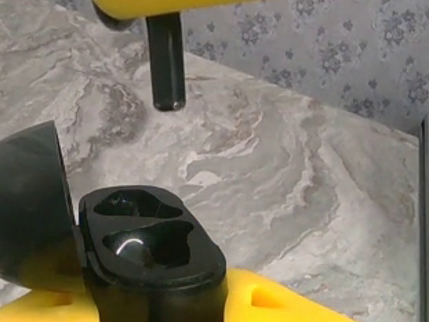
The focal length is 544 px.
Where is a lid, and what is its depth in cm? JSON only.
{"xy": [13, 205], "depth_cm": 7.3}
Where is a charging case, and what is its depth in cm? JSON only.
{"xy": [146, 250], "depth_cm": 8.6}
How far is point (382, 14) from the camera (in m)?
0.67
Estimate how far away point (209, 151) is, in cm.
55.9
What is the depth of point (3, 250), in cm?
7.3
